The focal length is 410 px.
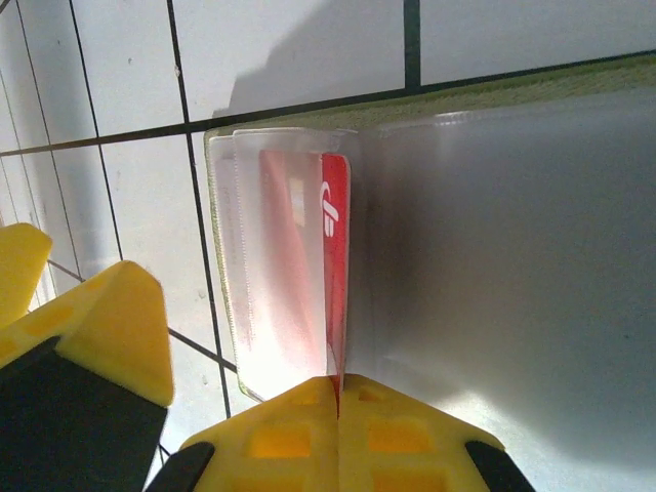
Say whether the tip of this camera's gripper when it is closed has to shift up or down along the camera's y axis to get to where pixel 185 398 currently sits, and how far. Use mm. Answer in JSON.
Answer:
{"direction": "down", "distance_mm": 47}

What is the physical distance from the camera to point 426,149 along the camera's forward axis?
8.8cm

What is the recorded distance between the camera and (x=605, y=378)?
7.4 cm

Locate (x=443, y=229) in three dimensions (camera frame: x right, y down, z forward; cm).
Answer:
(2.6, -0.5, 9.0)

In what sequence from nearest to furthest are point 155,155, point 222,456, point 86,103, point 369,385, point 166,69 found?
point 222,456 → point 369,385 → point 166,69 → point 155,155 → point 86,103

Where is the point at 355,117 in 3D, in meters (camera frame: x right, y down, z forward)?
(0.007, -0.033, 0.099)

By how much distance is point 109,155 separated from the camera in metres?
0.217

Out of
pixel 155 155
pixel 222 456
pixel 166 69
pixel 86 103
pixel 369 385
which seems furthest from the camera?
pixel 86 103

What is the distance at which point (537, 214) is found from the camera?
0.076 meters

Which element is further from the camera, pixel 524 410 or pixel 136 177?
pixel 136 177

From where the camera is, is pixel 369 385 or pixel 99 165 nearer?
pixel 369 385

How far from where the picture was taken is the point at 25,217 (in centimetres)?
41.2

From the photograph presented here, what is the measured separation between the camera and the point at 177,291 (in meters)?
0.195

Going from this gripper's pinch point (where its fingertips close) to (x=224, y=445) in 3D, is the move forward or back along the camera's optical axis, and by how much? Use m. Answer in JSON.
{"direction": "back", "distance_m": 0.030}

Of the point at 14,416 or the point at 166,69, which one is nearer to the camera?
the point at 14,416

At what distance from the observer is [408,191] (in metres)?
0.093

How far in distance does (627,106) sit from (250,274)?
10.8cm

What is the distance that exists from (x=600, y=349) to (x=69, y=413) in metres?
0.108

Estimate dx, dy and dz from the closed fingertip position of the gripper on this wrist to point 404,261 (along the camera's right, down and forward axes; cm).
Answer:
(1.6, -3.2, 0.5)

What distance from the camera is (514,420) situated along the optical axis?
8.8cm

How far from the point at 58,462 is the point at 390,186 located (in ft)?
0.311

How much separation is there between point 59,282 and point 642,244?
425 millimetres

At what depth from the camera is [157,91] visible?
0.165 metres

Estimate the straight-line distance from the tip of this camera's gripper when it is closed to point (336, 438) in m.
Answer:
0.029

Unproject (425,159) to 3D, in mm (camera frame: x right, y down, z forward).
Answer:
(22, -20, 89)

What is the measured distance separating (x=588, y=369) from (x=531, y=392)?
13mm
